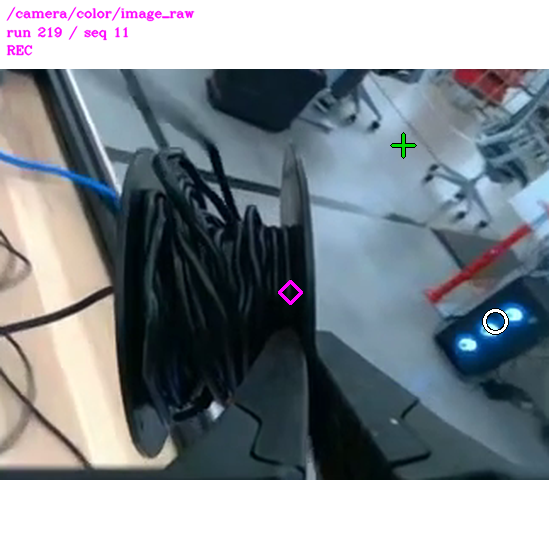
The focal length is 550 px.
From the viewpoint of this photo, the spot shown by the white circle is 8 ft away.
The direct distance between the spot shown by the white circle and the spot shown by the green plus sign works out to 7 ft.
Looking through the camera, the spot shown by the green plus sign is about 14 ft away.
